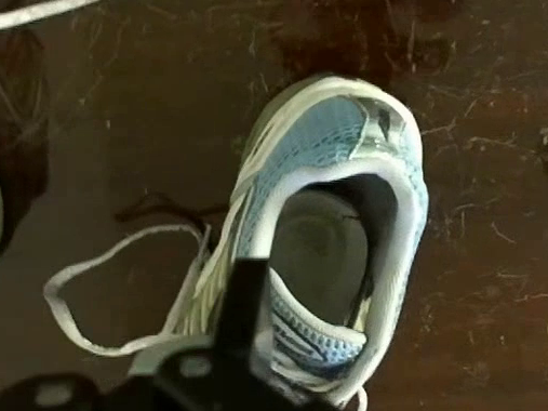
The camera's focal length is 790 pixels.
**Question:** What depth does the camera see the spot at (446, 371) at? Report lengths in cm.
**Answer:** 44.6

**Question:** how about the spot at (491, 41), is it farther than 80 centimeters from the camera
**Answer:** No

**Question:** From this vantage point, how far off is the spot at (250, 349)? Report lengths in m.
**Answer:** 0.126

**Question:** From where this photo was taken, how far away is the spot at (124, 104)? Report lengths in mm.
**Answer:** 422

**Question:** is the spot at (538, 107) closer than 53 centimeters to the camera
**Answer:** Yes

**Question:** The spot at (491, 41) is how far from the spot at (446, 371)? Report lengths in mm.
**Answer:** 186

